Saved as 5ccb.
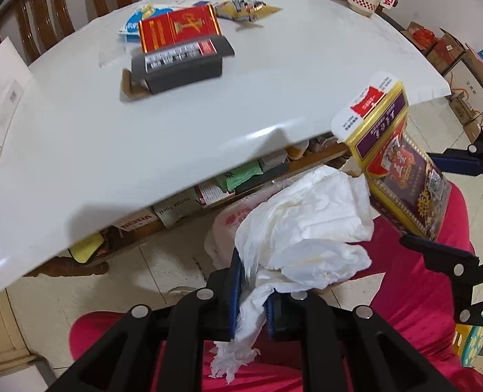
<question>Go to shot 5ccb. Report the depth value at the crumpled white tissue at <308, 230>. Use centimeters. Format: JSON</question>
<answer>{"value_cm": 7.4}</answer>
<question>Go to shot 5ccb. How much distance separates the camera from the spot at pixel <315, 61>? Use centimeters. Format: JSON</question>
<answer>{"value_cm": 20.2}</answer>
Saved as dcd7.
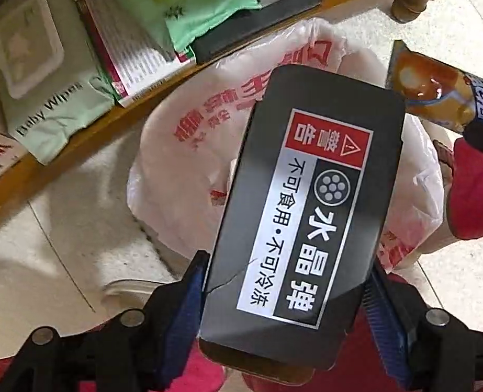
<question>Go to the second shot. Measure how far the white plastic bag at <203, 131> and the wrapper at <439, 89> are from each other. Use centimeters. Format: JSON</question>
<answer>{"value_cm": 24.4}</answer>
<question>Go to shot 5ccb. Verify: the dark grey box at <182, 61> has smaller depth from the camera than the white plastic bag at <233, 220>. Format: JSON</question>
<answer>{"value": true}</answer>
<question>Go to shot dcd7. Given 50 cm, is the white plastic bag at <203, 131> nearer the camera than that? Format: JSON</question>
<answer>{"value": true}</answer>
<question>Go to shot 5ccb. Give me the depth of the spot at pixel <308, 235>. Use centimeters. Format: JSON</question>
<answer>{"value_cm": 7.3}</answer>
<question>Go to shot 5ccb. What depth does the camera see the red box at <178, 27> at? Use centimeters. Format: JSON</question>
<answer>{"value_cm": 16.5}</answer>
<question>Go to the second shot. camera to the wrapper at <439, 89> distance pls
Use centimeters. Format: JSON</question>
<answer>{"value_cm": 9.5}</answer>
